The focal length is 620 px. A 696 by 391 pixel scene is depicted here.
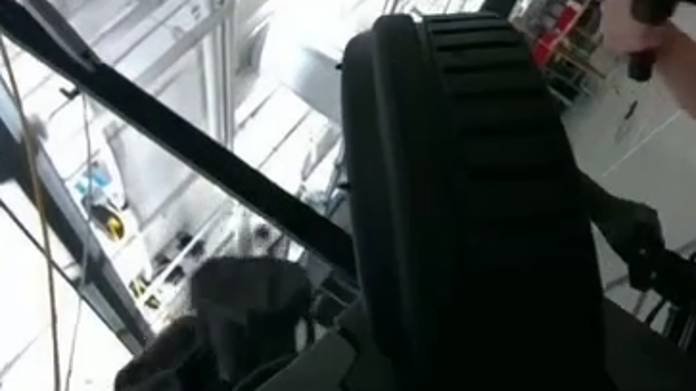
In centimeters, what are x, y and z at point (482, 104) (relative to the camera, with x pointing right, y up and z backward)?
(1.8, 1.2, -8.0)

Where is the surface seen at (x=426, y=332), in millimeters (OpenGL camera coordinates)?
(9, -15, -70)

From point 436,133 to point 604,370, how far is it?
0.113 feet

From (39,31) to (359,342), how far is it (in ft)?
2.35

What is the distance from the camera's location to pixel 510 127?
3.06 inches

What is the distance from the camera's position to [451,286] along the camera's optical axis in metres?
0.07

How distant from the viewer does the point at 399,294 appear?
0.07m

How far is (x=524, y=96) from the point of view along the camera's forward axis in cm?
8.0

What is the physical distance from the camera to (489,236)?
7.2cm

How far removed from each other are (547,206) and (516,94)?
0.02 m

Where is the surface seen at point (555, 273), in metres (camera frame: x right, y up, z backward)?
(0.024, -0.009, -0.070)

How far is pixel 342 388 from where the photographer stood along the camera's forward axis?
0.210ft

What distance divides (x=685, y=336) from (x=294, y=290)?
59.2 centimetres

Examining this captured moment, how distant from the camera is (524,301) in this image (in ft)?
0.23

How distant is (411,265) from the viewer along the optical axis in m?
0.07

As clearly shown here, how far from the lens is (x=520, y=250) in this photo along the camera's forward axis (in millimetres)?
71
